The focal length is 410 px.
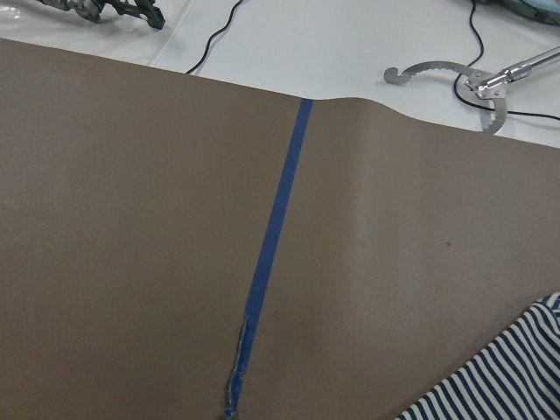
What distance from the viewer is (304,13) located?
59.4 cm

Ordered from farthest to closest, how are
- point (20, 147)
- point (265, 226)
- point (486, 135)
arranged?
point (486, 135) → point (20, 147) → point (265, 226)

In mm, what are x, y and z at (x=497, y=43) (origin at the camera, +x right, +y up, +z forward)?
(312, 244, 584)

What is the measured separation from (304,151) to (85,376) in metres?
0.211

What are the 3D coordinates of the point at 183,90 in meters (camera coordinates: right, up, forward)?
(-0.084, 0.105, 0.350)

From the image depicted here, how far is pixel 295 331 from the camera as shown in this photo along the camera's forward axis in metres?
0.245

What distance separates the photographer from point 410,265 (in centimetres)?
27.3

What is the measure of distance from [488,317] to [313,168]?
0.156 meters

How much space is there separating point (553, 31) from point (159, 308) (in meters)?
0.689

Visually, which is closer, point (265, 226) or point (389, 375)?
point (389, 375)

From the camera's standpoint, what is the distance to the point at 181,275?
0.855ft

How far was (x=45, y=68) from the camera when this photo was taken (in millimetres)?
356

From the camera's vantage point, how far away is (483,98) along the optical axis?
496 millimetres

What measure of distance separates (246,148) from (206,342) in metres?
0.151

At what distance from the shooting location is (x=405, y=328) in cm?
25.0

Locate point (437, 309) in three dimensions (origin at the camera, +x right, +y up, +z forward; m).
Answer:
(0.100, -0.061, 0.258)

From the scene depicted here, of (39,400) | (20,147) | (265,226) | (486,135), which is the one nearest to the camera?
(39,400)

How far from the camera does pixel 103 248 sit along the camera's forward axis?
268mm

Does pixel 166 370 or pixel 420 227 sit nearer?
pixel 166 370

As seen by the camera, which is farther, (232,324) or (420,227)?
(420,227)

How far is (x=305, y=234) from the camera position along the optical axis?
0.281 metres

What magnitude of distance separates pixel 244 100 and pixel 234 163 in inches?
2.71

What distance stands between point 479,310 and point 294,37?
17.49 inches
